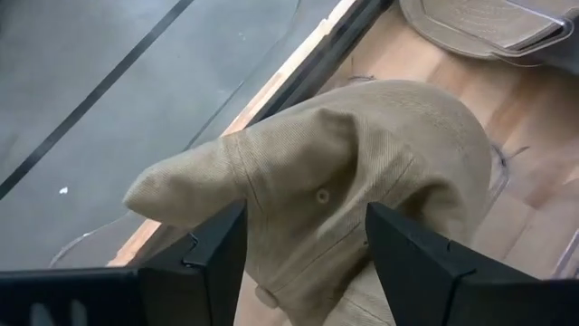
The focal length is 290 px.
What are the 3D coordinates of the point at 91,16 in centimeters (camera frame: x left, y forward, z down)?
(115.4, 167.6, -85.9)

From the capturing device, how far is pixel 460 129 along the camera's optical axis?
0.431 feet

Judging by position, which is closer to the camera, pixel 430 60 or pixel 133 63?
pixel 430 60

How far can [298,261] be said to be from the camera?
0.468 ft

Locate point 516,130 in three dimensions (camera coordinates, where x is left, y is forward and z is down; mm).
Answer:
(-163, 210, -25)

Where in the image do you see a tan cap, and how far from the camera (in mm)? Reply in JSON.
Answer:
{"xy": [398, 146], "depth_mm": 119}

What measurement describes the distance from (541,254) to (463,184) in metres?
0.116

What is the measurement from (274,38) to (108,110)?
2.922 feet

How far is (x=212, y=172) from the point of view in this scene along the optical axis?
12.6cm

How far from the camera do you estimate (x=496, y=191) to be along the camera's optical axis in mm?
201

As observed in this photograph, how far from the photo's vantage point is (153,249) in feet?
0.742

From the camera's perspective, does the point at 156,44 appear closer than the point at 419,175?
No

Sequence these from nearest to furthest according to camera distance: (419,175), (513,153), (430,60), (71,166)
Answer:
(419,175)
(513,153)
(430,60)
(71,166)

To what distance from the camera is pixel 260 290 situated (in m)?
0.165

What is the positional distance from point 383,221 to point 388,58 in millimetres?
199

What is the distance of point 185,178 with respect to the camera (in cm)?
12.5

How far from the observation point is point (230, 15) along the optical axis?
1477mm

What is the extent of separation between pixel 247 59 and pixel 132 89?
1.977ft
